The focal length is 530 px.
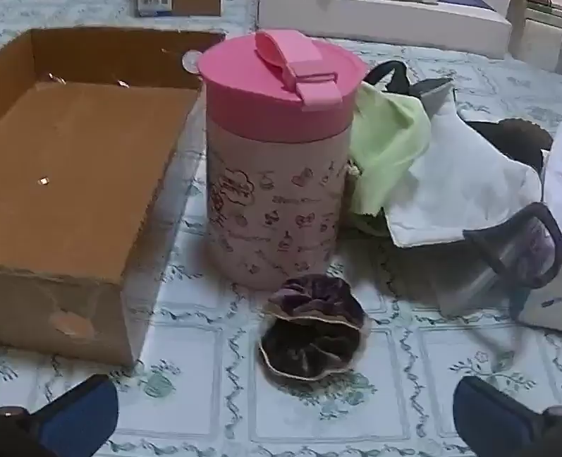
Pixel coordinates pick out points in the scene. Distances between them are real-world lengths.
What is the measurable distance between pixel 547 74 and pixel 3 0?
87.5cm

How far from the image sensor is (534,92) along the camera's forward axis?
616 mm

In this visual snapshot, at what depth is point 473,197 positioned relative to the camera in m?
0.33

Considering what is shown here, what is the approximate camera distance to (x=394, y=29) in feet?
2.21

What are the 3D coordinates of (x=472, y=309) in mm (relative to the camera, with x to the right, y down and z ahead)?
(125, 52, 325)

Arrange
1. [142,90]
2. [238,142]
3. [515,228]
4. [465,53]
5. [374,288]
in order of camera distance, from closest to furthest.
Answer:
[238,142], [515,228], [374,288], [142,90], [465,53]

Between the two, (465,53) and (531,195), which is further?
(465,53)

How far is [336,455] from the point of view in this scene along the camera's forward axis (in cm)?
24.6

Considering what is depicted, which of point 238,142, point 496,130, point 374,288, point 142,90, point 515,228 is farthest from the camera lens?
point 142,90

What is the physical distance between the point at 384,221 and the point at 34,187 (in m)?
0.27

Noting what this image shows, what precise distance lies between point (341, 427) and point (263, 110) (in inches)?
6.52

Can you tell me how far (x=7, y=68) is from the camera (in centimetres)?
45.1

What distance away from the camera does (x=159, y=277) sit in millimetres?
317

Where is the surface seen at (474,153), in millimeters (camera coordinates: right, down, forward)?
(133, -53, 343)

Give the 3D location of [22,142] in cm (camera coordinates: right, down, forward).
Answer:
(-23.0, -7.9, 42.7)

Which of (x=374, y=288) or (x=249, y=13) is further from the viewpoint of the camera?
(x=249, y=13)

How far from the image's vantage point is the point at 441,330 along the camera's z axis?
0.31 metres

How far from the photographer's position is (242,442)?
0.25 metres

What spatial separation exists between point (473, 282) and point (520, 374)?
6.4 cm

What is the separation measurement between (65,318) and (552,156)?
0.33m

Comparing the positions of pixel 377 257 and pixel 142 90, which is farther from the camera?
pixel 142 90

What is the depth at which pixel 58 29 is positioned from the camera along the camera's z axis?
0.48 metres

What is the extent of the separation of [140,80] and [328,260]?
301mm
